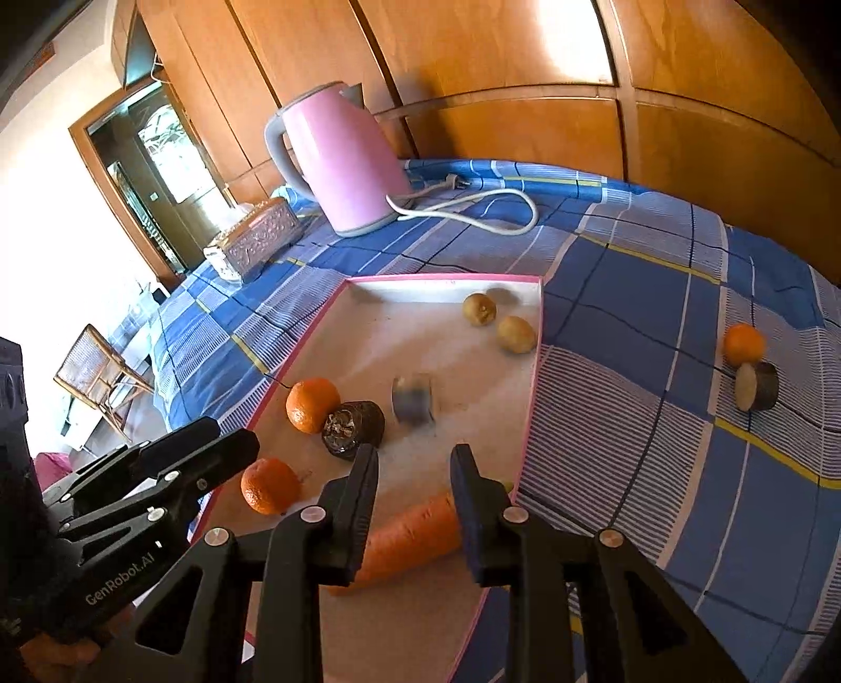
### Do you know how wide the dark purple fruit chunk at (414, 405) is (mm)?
about 26 mm

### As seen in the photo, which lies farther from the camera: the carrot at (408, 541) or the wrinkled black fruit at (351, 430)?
the wrinkled black fruit

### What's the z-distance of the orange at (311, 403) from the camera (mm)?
about 207 mm

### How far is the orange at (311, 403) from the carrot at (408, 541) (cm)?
about 11.2 cm

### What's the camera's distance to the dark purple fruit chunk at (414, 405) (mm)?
about 200 mm

